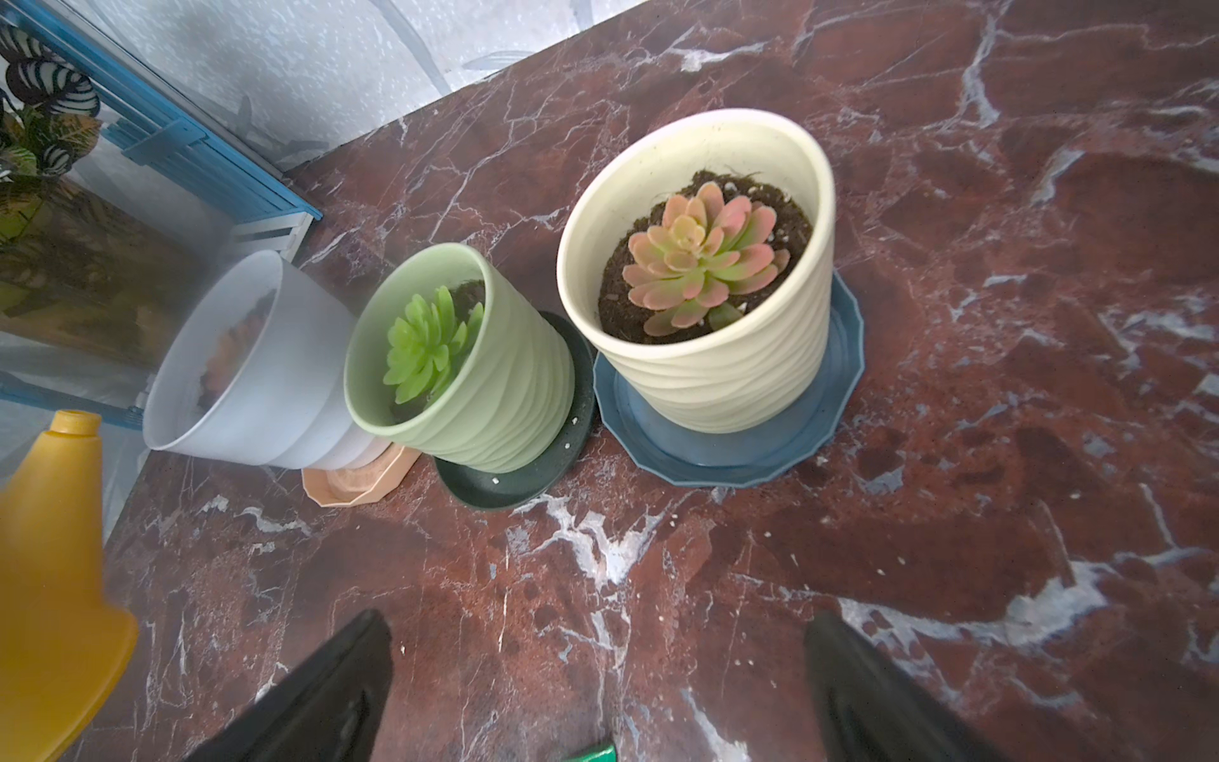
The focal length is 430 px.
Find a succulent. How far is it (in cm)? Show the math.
Position in the image: (705, 258)
Opposite edges: (631, 285), (770, 234)
Size in the image = √((770 − 631)² + (285 − 234)²) = 148 px
True size ≈ 5.7 cm
Distance from the camera = focal length × true size / size in the image = 430 × 5.7 / 148 = 16.6 cm
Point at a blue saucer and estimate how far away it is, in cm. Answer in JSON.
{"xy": [692, 458], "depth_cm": 22.5}
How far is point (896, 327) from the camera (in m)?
0.207
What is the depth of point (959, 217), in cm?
21.2
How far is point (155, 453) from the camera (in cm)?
53.1
